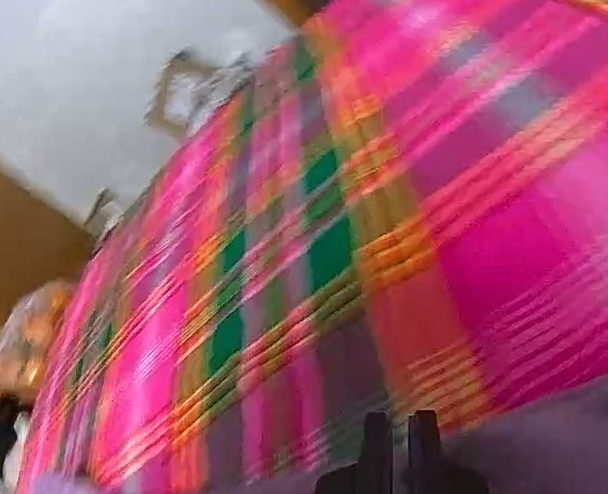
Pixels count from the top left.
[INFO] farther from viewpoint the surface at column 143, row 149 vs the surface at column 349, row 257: the surface at column 143, row 149
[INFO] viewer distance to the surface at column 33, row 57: 1342 mm
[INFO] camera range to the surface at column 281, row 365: 260 mm
